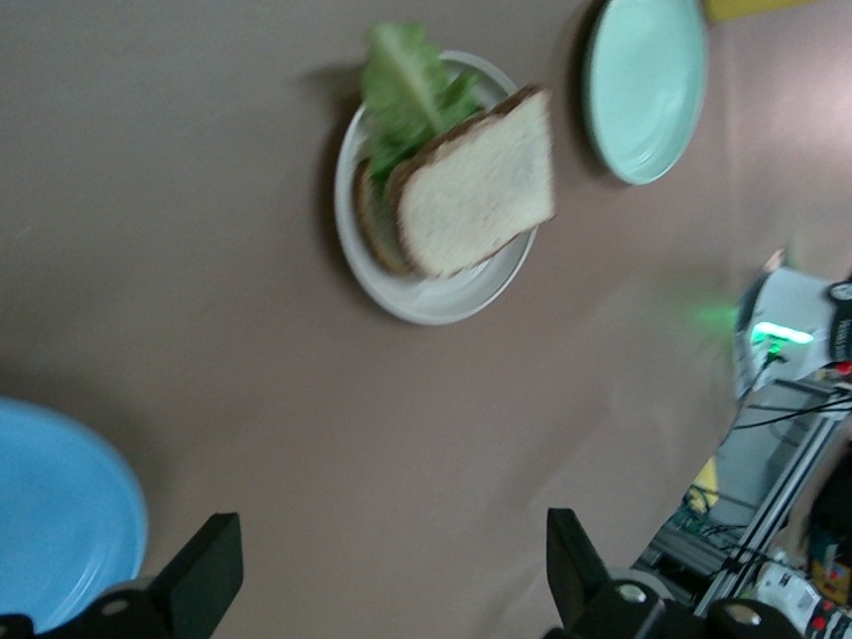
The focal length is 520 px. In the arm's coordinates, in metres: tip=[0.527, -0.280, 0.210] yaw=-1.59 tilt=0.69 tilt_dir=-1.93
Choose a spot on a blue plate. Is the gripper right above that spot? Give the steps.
Blue plate: pixel (72, 505)
Where the gripper would land: (203, 343)
Gap right in the picture: about -0.088 m
Gap up in the picture: about -0.076 m
Picture right, in the arm's axes = (cos(yaw), sin(yaw)) = (cos(-1.59), sin(-1.59)) = (-0.019, -1.000)
Picture up, in the arm's axes = (-sin(yaw), cos(yaw)) = (1.000, -0.019)
Move = gap right * picture right + gap up * picture up = -0.088 * (-0.019, -1.000) + (-0.076) * (1.000, -0.019) = (-0.074, 0.089) m
Goal = tip + move = (0.527, -0.280) + (-0.074, 0.089) = (0.453, -0.191) m
Length of the move = sqrt((-0.074)^2 + 0.089^2) = 0.116 m
Lined up (within 0.02 m)? 0.116 >= 0.02, so no
